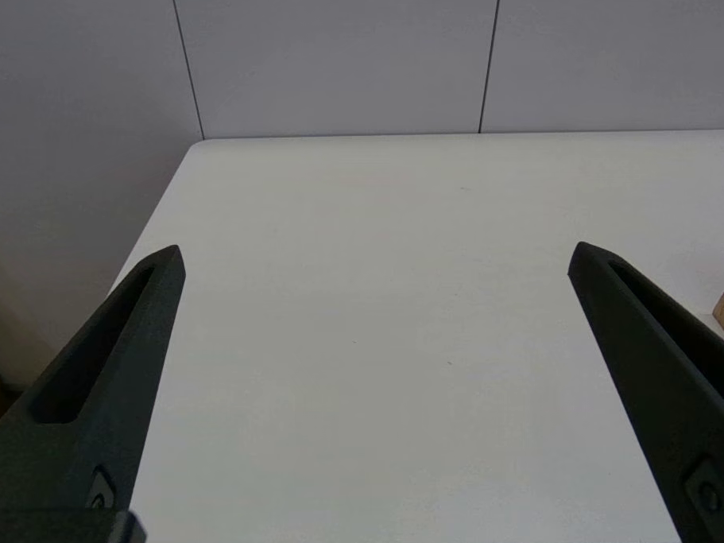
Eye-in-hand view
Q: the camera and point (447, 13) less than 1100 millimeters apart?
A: yes
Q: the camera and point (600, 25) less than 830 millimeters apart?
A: yes
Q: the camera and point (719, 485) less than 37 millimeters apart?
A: no
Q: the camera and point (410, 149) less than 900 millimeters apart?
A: yes
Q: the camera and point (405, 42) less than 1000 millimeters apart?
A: yes
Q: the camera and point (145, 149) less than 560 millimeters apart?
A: no
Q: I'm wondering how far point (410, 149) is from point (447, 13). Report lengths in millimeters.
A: 169 millimeters
